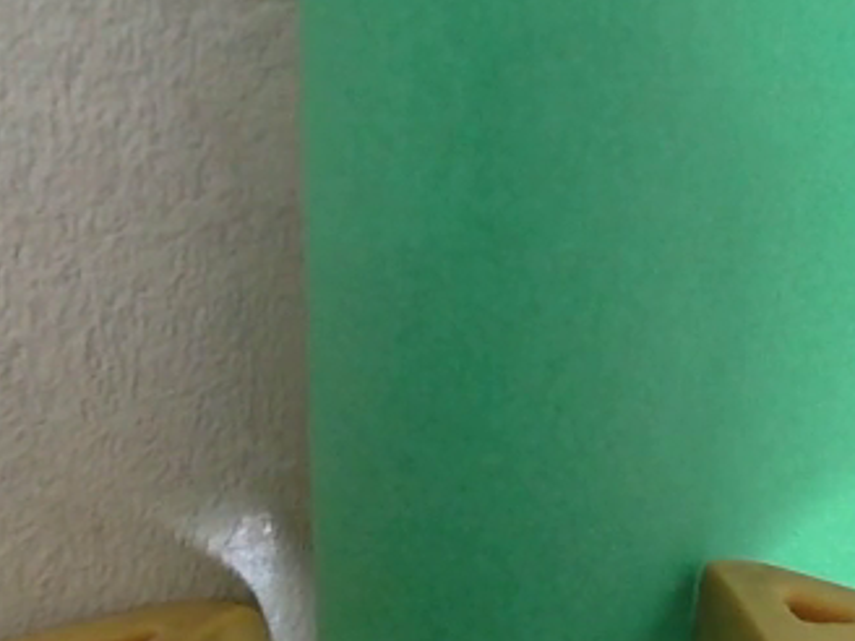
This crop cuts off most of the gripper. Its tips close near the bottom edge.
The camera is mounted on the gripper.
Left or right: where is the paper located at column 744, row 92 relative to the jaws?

right

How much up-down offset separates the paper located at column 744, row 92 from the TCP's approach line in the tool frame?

Go 1.9 in up.

